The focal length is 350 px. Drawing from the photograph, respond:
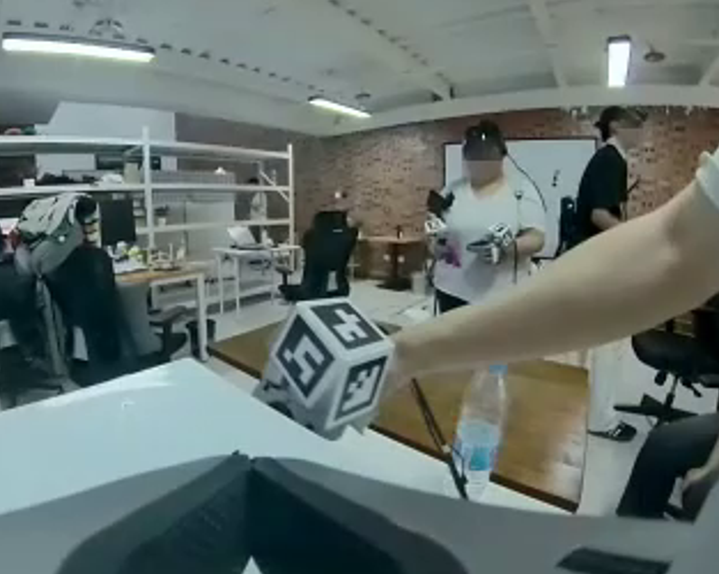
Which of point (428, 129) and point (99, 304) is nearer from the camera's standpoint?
point (99, 304)

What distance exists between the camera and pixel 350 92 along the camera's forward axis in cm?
571.2

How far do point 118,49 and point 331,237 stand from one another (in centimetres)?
280.1

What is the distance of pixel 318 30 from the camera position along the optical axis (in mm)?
3549

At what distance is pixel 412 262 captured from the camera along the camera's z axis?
6321mm

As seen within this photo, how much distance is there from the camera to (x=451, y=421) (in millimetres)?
914

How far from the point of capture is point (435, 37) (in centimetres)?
393.6

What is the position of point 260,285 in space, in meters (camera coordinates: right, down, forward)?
(-1.442, -0.015, 4.973)

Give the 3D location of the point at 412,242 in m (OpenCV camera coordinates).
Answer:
(0.928, -0.771, 6.183)

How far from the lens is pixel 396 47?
4090 millimetres

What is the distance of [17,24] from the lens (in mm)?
1852

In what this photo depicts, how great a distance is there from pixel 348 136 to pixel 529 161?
3.844 metres

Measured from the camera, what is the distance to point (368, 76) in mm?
5115

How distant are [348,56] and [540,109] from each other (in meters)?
3.094

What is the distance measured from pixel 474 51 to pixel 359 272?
405.1 centimetres

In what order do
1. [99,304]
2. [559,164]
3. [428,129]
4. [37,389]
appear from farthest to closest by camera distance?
[428,129] > [559,164] > [37,389] > [99,304]

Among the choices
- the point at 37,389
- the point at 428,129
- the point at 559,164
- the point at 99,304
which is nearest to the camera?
the point at 99,304

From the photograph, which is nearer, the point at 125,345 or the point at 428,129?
the point at 125,345

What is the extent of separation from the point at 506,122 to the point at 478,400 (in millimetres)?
5936

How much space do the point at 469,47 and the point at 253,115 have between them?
334.3 centimetres

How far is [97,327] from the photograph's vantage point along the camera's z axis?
4.708ft

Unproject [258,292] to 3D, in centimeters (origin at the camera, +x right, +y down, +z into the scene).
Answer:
(-145.4, 8.7, 489.2)

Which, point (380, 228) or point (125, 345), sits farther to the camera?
point (380, 228)
